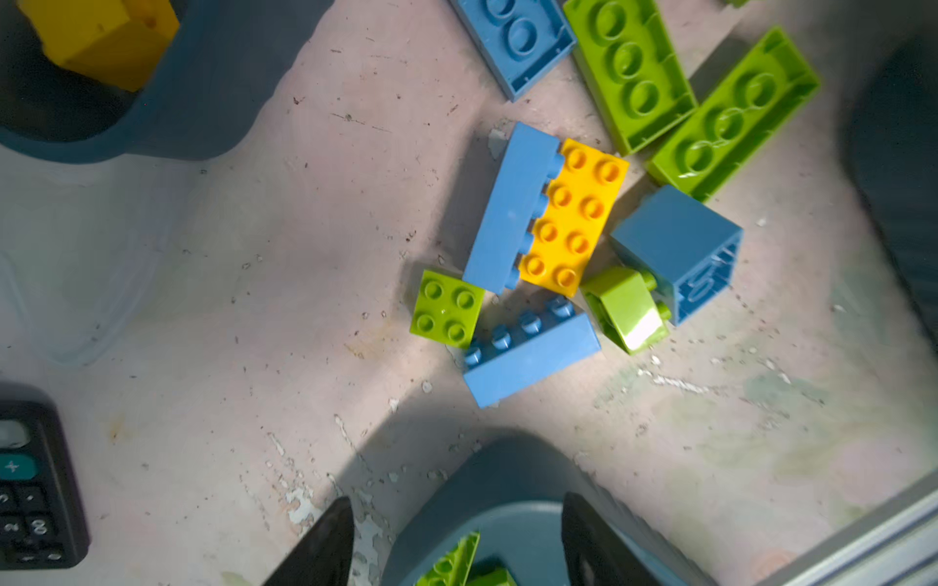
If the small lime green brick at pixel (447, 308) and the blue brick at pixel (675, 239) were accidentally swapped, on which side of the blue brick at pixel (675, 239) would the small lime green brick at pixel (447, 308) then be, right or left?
Right

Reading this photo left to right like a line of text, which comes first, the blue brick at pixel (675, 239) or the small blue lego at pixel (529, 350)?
The small blue lego

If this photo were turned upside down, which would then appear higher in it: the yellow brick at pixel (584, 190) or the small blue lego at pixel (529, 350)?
The small blue lego

